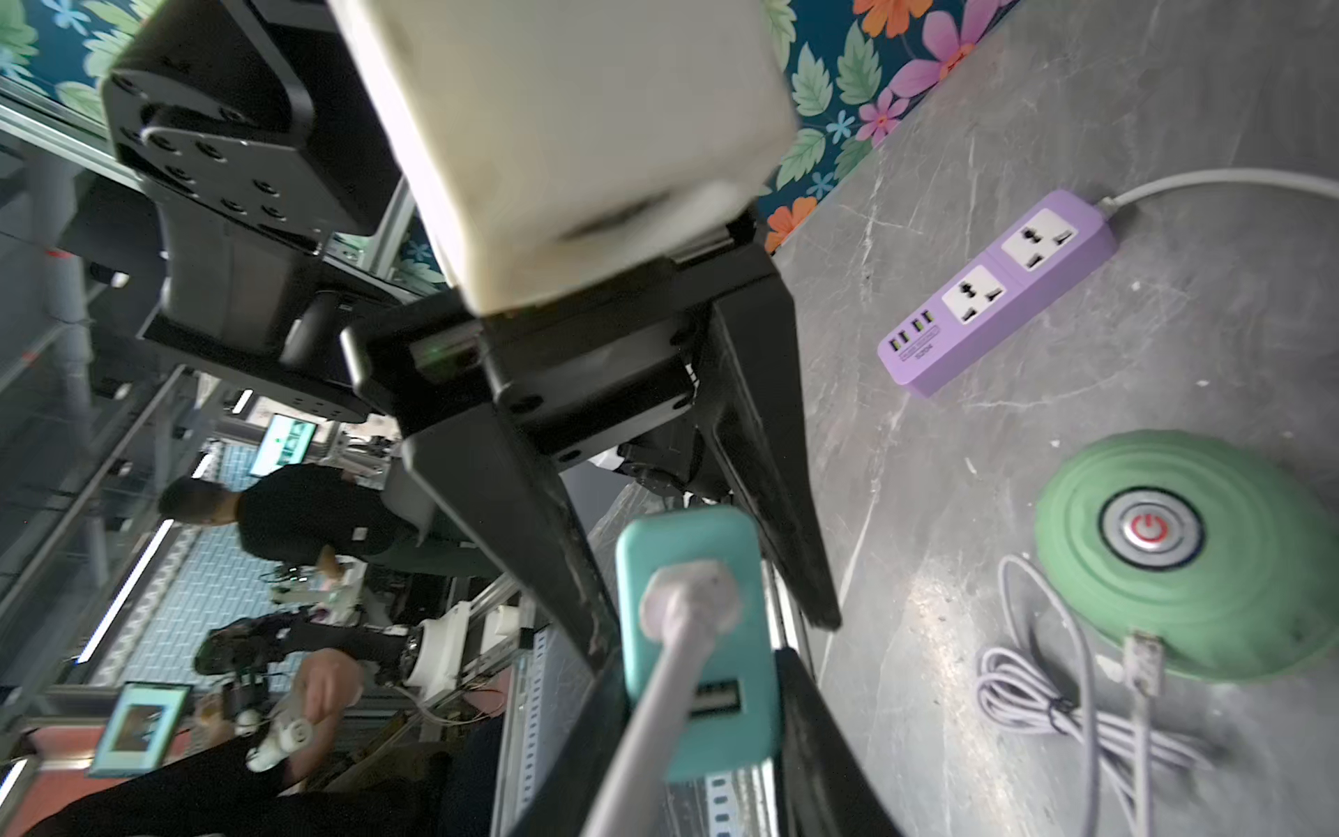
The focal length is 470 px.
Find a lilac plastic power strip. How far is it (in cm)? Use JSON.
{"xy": [1057, 245], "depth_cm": 31.4}
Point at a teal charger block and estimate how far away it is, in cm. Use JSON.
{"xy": [727, 739], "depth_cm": 7.0}
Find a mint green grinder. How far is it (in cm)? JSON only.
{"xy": [1188, 545], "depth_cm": 16.6}
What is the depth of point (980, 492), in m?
0.328
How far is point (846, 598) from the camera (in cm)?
37.8
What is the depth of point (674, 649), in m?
0.066
